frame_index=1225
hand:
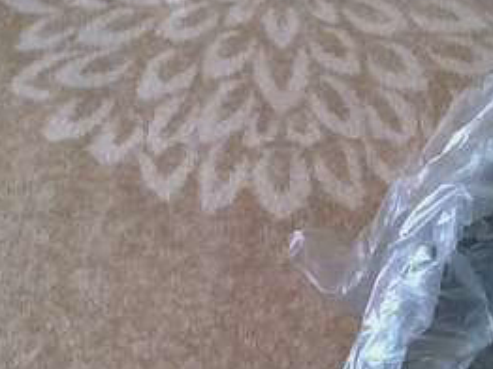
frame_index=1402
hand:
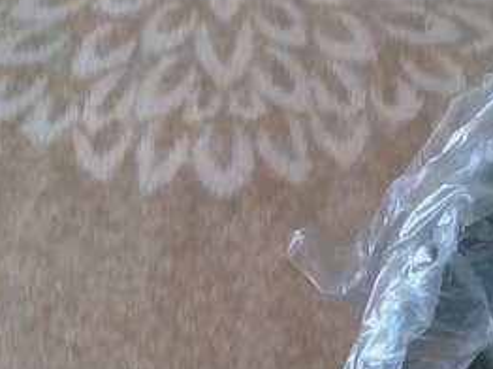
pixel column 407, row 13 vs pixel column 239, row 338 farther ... Pixel column 407, row 13
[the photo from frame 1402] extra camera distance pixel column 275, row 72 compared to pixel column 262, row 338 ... 10.4cm
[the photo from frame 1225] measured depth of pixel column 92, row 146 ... 56.2cm
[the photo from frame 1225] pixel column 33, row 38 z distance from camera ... 62.2cm
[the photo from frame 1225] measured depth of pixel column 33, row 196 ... 54.2cm
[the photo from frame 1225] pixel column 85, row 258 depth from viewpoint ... 51.3cm
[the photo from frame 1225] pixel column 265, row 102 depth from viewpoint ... 57.1cm
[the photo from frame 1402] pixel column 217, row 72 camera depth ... 55.1cm
